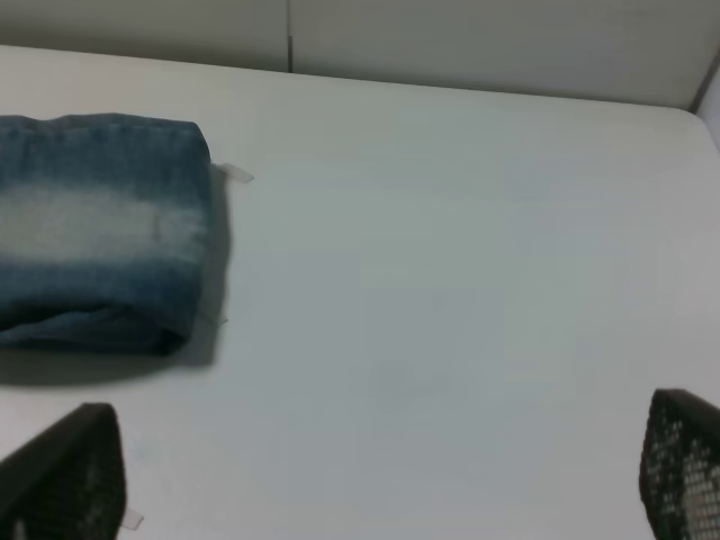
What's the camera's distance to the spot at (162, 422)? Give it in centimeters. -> around 41.0 centimetres
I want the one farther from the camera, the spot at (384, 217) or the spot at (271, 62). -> the spot at (271, 62)
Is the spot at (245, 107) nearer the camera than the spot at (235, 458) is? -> no
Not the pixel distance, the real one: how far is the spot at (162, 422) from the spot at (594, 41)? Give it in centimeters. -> around 51.2 centimetres
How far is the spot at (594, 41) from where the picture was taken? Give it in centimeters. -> around 64.7 centimetres
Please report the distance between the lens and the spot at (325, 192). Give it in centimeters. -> around 56.1 centimetres
